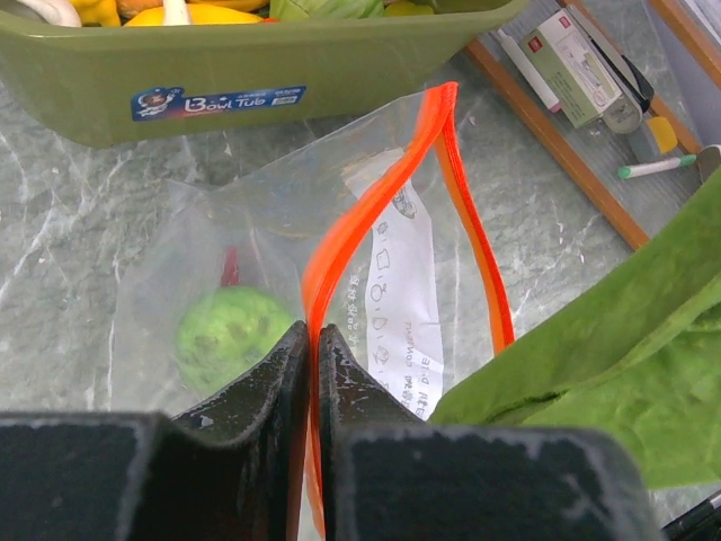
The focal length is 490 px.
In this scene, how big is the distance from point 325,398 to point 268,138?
1.222 feet

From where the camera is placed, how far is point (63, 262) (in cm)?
34.4

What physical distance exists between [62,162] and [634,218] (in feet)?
1.884

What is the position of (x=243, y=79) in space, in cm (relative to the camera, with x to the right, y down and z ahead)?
(-7.5, -12.2, 30.8)

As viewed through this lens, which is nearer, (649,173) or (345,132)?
(345,132)

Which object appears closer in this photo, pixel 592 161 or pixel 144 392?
pixel 144 392

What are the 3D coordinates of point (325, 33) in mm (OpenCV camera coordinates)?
(-21, -135, 276)

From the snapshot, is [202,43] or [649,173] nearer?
[202,43]

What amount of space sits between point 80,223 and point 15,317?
8.0 cm

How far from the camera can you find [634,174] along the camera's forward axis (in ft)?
1.822

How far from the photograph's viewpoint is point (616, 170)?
569 millimetres

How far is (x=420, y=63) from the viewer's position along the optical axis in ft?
1.236

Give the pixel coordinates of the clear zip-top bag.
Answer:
[196, 258]

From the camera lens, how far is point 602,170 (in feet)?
1.831

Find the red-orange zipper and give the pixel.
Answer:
(354, 237)

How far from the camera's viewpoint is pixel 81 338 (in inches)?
13.31

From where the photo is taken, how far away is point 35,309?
1.085 feet

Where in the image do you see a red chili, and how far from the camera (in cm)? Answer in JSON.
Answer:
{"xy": [229, 267], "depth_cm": 37.8}

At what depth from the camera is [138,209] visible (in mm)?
372

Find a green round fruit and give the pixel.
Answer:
(224,333)

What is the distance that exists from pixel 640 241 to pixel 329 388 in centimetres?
54.9
